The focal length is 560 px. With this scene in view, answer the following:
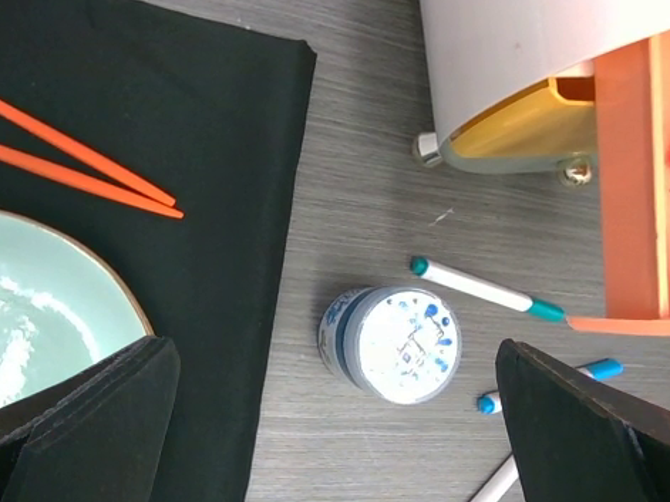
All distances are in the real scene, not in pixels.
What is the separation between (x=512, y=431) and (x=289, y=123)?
259 mm

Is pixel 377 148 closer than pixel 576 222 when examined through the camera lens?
Yes

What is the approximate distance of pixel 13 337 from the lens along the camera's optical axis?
292 millimetres

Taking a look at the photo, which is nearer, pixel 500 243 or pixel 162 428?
pixel 162 428

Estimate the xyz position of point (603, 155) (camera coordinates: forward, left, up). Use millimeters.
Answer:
(207, -100, 35)

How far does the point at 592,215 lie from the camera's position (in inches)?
16.79

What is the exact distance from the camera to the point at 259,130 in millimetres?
344

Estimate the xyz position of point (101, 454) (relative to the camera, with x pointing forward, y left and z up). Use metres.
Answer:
(0.103, 0.044, -0.038)

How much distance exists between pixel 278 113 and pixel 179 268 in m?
0.111

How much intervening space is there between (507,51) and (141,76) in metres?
0.208

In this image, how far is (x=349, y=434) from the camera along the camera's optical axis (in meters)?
0.354

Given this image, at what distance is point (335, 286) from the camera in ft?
1.180

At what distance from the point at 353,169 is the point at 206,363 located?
0.154m

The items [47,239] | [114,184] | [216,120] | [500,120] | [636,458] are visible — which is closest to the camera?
[636,458]

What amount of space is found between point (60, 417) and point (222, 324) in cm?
23.8

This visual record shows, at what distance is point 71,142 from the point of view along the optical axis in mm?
312

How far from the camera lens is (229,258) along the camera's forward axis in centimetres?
33.3

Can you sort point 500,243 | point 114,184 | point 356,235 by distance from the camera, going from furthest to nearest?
point 500,243 > point 356,235 > point 114,184

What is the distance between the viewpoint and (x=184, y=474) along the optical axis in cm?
31.0

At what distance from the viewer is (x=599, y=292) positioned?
423 mm

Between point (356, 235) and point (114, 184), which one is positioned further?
point (356, 235)

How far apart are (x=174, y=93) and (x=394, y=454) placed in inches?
10.42

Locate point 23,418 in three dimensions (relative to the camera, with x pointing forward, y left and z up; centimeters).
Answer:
(8.8, 5.0, -2.7)
